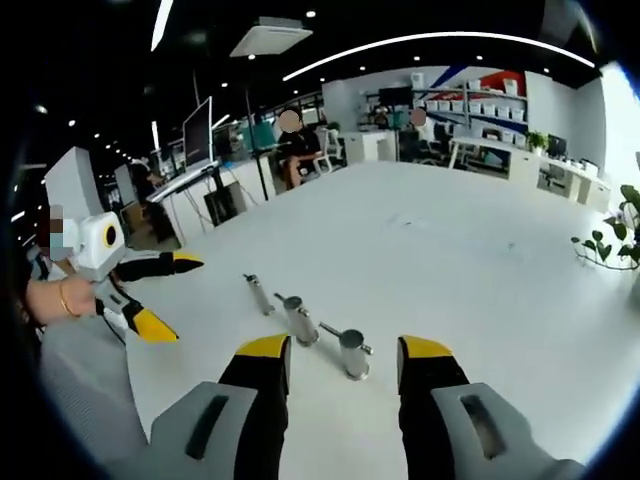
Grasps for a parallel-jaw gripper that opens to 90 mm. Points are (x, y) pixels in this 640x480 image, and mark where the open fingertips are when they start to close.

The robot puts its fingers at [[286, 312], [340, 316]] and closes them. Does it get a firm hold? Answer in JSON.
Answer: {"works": false, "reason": "finger_hits_object"}

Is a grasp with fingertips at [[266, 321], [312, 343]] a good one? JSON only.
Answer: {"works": false, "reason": "slips"}

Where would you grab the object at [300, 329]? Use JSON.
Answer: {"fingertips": [[271, 316], [323, 322]]}

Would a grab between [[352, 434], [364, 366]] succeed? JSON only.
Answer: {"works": false, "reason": "finger_hits_object"}

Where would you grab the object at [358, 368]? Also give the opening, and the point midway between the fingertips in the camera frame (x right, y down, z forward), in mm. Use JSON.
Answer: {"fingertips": [[352, 386], [359, 327]], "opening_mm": 62, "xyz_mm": [20, 98, 167]}

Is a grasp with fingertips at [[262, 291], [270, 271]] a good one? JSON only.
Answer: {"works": false, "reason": "finger_hits_object"}

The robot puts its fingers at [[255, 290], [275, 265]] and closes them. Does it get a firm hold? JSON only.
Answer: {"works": false, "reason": "finger_hits_object"}

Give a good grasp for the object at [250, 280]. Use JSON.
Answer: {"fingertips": [[237, 295], [282, 294]]}

